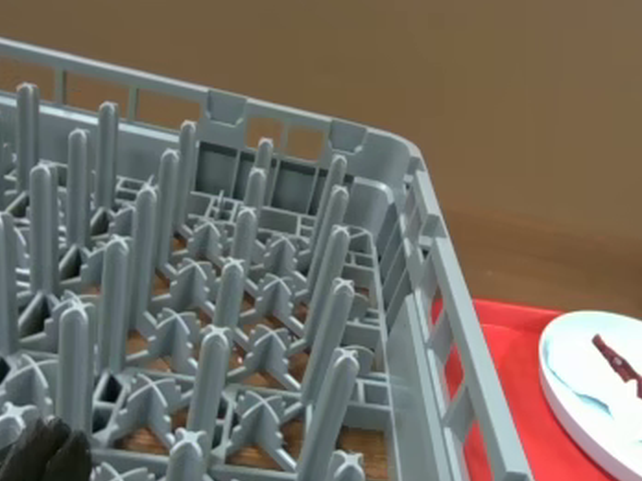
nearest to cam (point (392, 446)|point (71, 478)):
Point (71, 478).
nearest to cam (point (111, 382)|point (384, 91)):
Point (111, 382).
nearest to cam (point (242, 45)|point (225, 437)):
Point (225, 437).
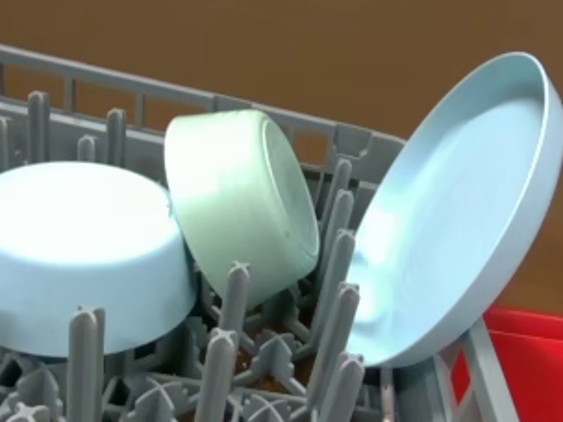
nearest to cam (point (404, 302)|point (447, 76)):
Point (404, 302).
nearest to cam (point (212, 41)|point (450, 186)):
Point (450, 186).
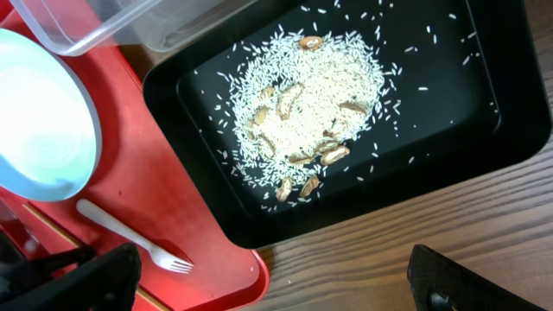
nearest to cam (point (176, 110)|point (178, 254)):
Point (176, 110).
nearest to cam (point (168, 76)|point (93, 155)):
Point (168, 76).
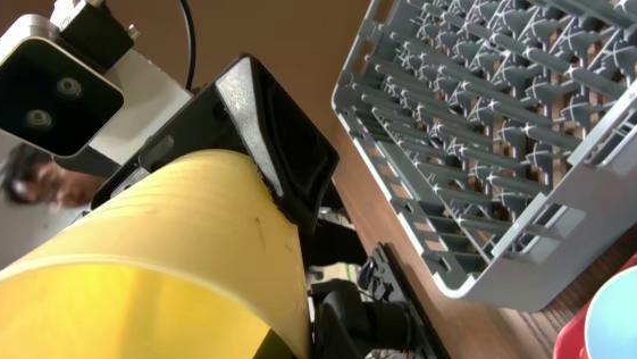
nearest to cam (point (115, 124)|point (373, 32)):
Point (115, 124).
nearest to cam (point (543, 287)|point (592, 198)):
Point (592, 198).
